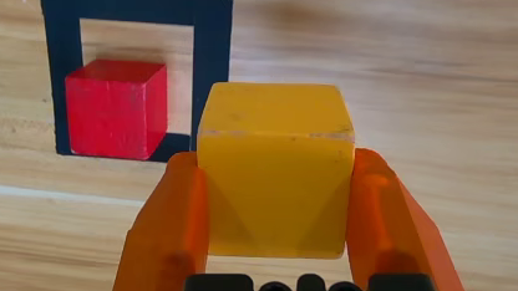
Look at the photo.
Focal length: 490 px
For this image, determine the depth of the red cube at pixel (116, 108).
around 0.235 metres
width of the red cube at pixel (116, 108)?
around 0.050 metres
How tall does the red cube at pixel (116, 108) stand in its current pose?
around 0.042 metres
